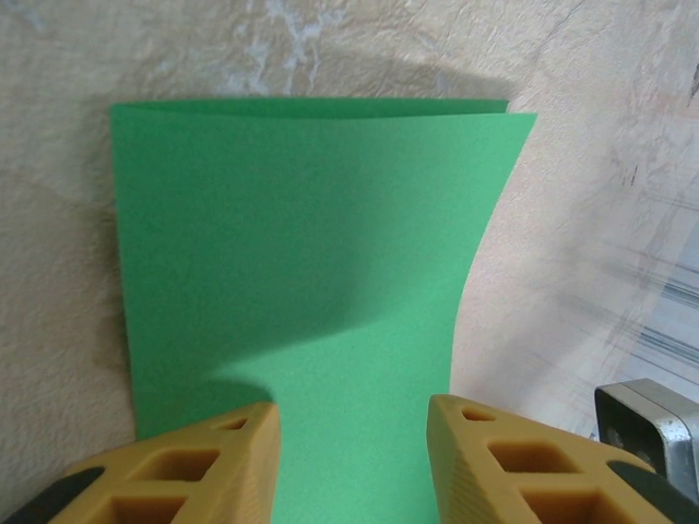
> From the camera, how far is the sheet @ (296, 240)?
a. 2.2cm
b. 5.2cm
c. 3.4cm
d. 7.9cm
d
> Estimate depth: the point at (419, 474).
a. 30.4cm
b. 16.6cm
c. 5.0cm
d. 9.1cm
b
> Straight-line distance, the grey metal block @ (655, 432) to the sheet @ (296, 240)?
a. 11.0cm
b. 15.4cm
b
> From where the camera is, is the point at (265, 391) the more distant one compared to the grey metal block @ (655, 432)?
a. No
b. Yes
a
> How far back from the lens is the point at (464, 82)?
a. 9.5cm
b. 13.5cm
a
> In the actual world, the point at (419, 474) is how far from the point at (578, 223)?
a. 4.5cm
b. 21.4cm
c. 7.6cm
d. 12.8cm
d
